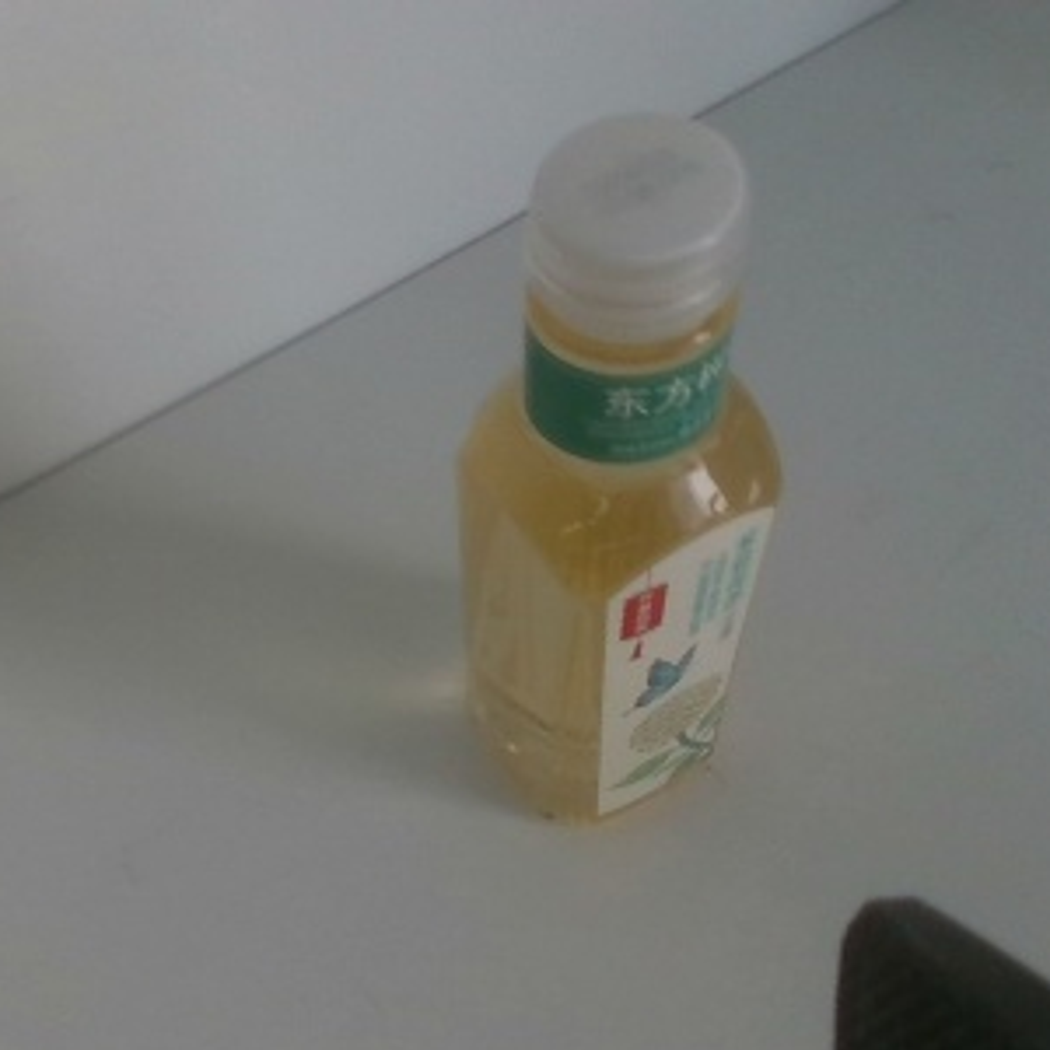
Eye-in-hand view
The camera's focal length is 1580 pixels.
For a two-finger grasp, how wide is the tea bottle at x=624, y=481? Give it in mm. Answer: 69
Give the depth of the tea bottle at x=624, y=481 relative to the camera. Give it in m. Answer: 0.325
